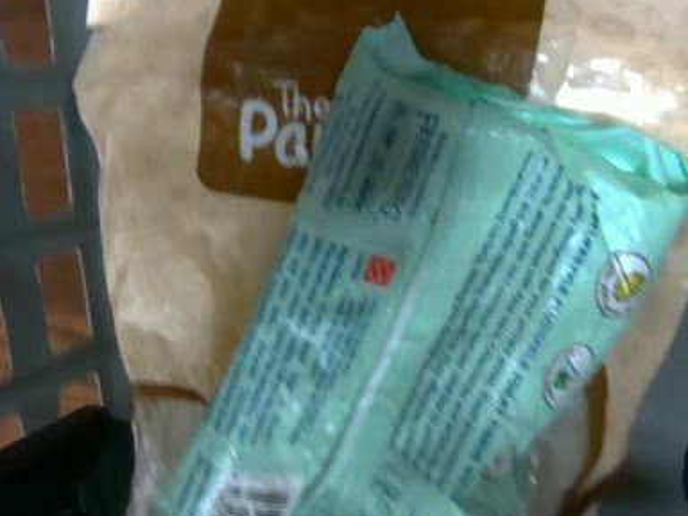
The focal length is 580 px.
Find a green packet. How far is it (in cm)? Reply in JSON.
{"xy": [491, 214], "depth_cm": 10.1}
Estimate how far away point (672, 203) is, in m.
0.103
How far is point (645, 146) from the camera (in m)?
0.109
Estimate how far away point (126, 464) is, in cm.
10.0
